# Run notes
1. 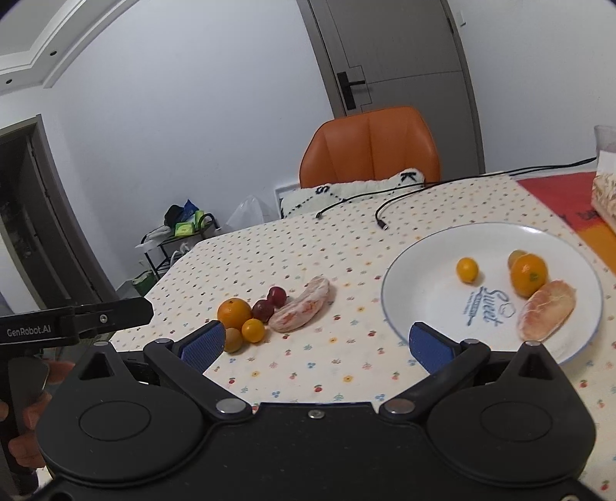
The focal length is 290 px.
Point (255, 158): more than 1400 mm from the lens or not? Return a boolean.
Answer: True
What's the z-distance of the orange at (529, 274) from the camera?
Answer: Somewhere near 203 mm.
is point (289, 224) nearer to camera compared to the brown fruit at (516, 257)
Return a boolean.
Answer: False
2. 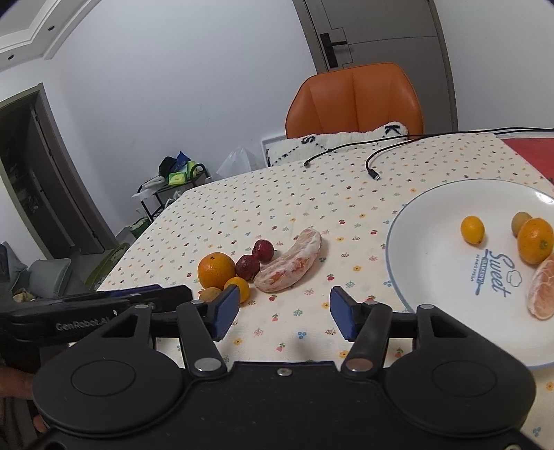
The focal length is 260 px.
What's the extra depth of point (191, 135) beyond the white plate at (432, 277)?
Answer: About 1608 mm.
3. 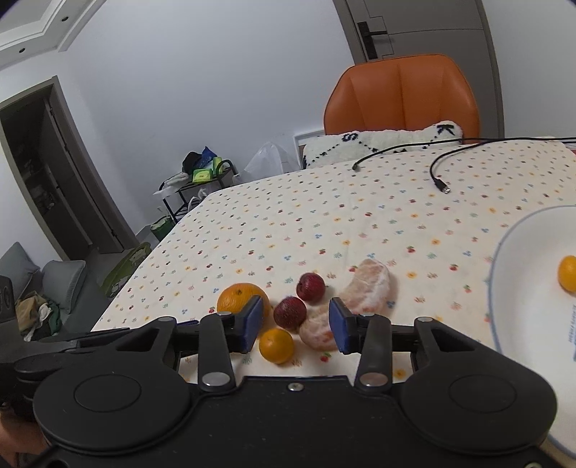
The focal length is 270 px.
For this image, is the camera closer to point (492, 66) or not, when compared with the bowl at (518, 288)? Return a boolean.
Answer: False
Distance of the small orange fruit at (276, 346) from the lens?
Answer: Looks like 173 mm.
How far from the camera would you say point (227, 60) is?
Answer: The depth is 1421 mm.
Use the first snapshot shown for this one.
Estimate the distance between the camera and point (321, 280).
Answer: Its depth is about 330 mm.
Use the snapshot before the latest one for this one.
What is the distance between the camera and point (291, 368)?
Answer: Depth: 57 mm.
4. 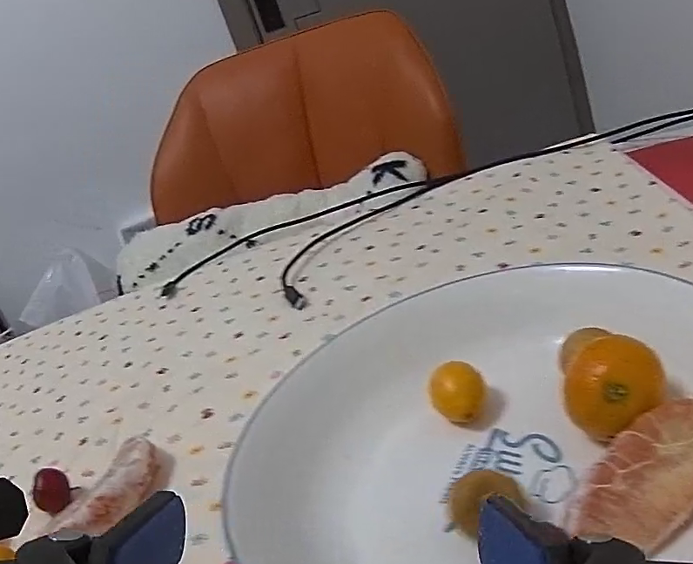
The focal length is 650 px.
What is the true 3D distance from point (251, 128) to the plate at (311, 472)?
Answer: About 768 mm, straight-line.
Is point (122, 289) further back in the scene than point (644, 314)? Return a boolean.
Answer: True
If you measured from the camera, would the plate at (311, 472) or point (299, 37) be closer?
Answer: The plate at (311, 472) is nearer.
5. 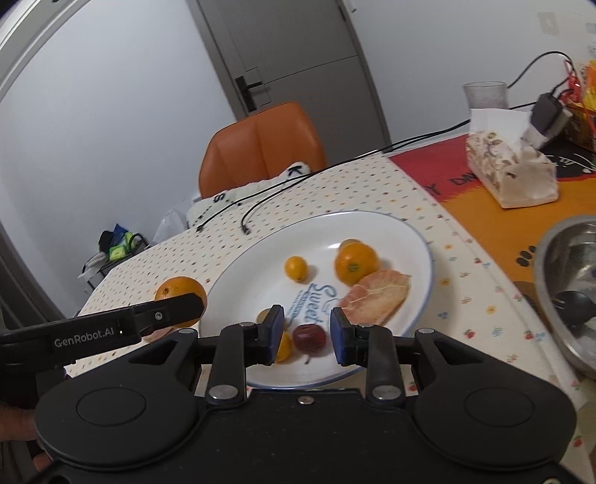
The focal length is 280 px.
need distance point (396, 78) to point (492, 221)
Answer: About 1295 mm apart.
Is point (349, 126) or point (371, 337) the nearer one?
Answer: Point (371, 337).
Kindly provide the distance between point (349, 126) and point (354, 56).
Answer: Just about 473 mm.
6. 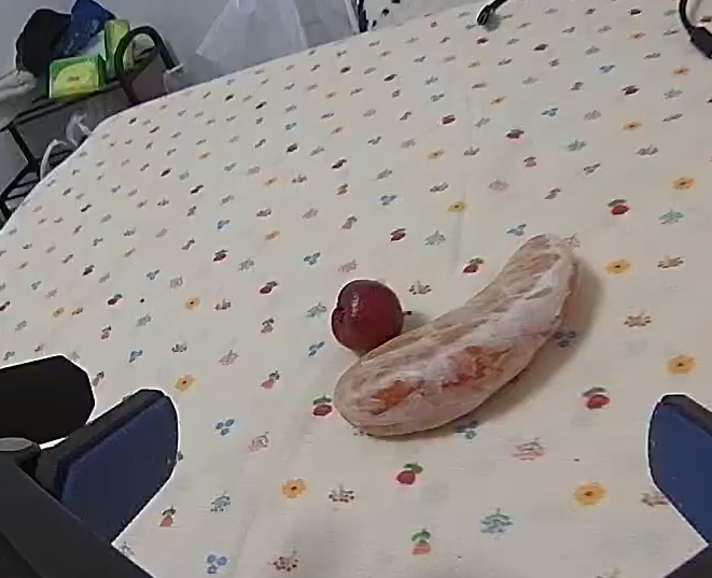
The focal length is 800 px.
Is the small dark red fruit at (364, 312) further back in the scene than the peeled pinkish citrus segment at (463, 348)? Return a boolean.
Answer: True
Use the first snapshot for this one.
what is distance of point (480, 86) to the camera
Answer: Maybe 1236 mm.
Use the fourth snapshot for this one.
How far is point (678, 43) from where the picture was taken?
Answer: About 1129 mm.
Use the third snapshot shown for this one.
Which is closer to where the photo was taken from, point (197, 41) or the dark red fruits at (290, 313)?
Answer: It looks like the dark red fruits at (290, 313) is nearer.
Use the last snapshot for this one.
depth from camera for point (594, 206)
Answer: It's 283 mm away.
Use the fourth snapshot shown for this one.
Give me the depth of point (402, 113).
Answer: Maybe 827 mm.
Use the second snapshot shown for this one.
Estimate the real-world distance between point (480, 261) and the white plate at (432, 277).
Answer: Around 51 mm.
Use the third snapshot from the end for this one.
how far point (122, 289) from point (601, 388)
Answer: approx 806 mm
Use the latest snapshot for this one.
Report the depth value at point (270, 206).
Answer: Approximately 379 mm.
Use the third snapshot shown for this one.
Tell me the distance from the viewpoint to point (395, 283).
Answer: Close to 207 mm.
